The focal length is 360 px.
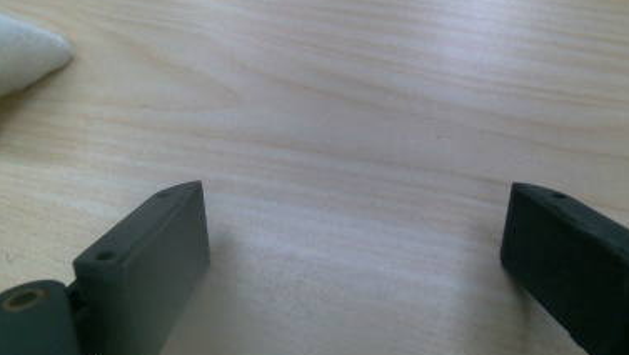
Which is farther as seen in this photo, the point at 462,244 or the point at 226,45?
the point at 226,45

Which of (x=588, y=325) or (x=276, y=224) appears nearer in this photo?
(x=588, y=325)

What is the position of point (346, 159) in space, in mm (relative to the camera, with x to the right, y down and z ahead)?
(10, -6, 117)

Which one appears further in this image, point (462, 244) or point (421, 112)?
point (421, 112)

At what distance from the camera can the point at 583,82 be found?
13.0cm

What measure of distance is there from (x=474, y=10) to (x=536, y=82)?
42 millimetres

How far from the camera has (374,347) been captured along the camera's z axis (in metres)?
0.091

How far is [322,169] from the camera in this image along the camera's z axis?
4.54 inches

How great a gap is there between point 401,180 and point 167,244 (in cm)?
7.1

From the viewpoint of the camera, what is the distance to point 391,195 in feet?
0.362

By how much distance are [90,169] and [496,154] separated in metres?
0.131

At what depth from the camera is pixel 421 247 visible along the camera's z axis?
4.05 inches

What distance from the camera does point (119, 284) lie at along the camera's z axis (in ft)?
0.180

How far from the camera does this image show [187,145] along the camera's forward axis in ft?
0.394

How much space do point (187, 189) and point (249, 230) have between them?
30 mm

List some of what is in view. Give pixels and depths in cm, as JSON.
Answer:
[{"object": "tissue", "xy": [2, 55], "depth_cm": 12.0}]

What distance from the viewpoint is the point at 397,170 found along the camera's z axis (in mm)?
114

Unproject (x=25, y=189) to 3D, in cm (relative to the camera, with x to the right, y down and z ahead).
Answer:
(-8.9, 0.4, 11.3)
